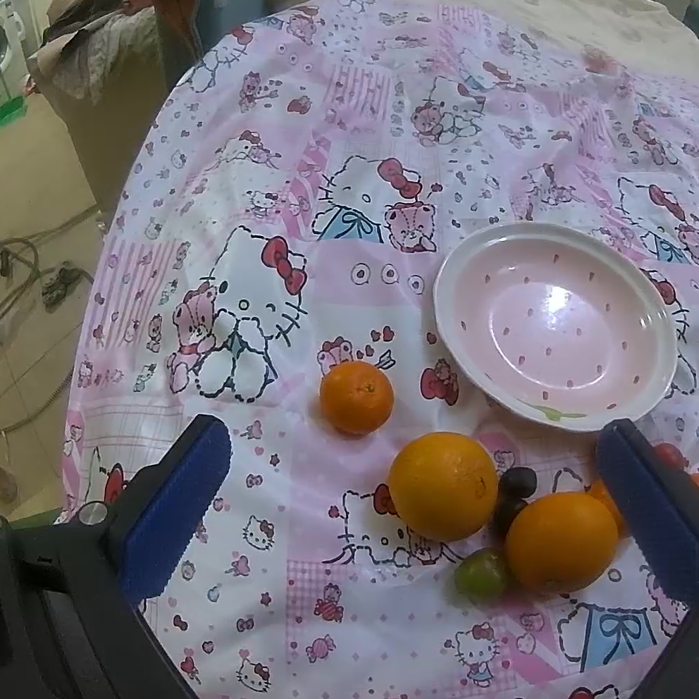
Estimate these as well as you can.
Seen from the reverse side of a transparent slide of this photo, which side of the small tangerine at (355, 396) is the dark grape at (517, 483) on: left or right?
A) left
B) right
A
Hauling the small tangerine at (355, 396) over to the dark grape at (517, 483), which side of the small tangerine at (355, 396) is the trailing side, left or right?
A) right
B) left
B
